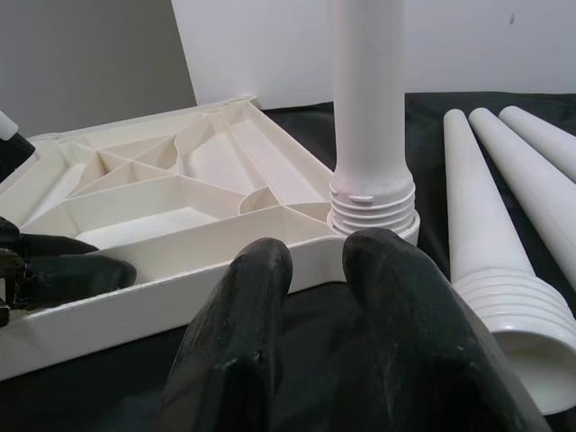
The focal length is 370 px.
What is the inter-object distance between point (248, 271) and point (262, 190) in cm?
18.3

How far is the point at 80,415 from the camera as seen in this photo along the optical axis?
0.141 m

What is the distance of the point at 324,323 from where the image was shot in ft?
0.552

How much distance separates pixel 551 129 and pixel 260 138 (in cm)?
28.1

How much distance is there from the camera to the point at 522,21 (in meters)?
0.445

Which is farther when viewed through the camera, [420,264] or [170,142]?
[170,142]

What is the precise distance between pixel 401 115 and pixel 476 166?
10.1 centimetres

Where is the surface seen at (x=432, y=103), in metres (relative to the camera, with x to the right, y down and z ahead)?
(0.185, -0.135, 0.464)

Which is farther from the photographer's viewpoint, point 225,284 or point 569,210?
point 569,210

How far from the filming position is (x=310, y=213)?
21.4 cm

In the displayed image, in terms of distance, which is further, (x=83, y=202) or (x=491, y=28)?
(x=491, y=28)

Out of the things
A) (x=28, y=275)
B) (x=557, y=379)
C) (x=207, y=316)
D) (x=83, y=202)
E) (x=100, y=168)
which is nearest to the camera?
(x=207, y=316)

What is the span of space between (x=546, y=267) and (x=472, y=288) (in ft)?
0.291

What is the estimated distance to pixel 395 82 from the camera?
153mm

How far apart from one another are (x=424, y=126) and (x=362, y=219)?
28.0cm

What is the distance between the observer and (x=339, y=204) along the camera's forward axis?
0.180 meters

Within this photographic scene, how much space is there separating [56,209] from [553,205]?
32.7 cm

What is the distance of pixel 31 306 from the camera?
158 millimetres

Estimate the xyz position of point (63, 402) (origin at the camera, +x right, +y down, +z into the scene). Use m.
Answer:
(-0.090, 0.078, 0.147)

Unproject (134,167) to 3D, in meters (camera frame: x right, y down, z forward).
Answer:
(-0.150, -0.041, 0.356)

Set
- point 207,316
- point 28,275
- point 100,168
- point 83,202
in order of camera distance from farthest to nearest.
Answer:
1. point 100,168
2. point 83,202
3. point 28,275
4. point 207,316

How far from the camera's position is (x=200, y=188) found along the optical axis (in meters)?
0.292

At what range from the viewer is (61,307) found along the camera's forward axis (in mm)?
157
